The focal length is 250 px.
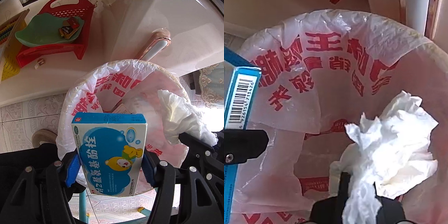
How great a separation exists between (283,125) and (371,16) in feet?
0.482

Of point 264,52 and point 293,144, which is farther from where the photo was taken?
point 293,144

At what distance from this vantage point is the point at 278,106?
259 mm

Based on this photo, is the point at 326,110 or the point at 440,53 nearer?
the point at 440,53

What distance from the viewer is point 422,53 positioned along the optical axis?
175 millimetres

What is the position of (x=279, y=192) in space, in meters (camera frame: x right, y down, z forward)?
(-0.067, 0.093, 0.278)

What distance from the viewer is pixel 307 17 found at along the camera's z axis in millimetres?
200

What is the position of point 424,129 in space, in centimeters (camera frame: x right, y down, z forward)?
(4.8, 0.9, 12.9)

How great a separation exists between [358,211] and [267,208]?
0.199 meters

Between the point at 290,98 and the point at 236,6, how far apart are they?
0.938ft

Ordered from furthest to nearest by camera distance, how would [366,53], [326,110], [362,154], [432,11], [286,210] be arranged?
[326,110], [286,210], [366,53], [432,11], [362,154]

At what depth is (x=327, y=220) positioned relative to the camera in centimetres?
8.4

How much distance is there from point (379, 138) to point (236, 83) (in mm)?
77

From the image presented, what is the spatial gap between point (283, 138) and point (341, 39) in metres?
0.128

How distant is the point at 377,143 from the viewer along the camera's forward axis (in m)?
0.116

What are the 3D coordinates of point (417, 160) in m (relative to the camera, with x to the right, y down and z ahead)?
(0.040, 0.024, 0.119)

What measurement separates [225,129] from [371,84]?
0.502 feet

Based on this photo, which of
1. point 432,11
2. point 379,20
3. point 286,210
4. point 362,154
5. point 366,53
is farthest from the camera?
point 286,210

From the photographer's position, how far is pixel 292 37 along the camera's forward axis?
21.0 centimetres

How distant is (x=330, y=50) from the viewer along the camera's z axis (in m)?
0.243

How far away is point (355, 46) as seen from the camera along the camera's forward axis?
21.9 centimetres

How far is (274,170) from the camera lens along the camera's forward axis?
0.283m

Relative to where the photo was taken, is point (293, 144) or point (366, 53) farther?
point (293, 144)
